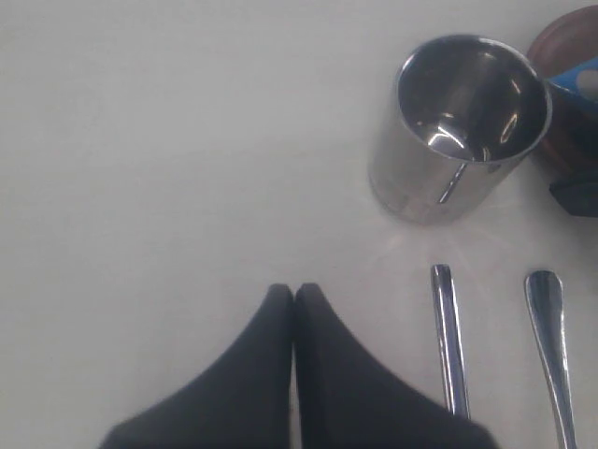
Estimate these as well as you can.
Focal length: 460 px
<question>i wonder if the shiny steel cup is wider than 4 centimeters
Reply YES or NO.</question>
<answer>YES</answer>
